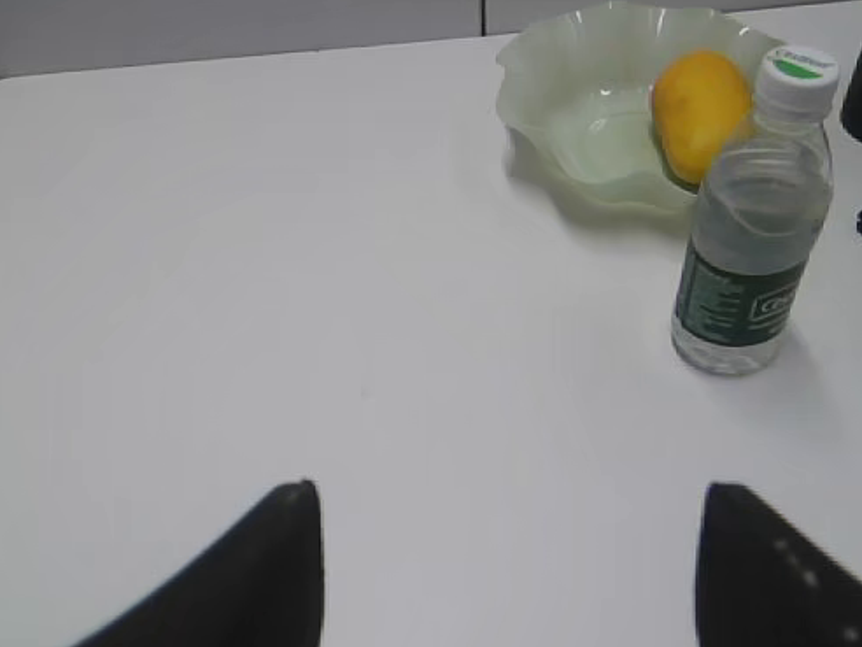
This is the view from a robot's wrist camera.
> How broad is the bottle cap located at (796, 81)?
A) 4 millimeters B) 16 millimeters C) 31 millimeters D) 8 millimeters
C
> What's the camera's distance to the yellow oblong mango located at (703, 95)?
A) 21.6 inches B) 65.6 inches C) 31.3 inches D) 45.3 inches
A
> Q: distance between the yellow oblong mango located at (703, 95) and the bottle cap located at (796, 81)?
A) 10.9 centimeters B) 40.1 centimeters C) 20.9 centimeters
C
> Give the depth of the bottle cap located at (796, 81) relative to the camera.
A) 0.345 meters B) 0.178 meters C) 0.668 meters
A
